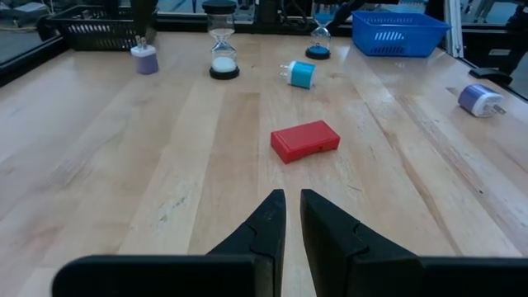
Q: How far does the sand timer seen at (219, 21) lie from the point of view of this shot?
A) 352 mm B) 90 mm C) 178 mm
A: A
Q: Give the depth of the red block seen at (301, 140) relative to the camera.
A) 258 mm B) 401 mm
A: A
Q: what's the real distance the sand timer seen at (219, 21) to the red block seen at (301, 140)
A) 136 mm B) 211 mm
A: B
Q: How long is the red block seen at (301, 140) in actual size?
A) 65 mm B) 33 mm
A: A
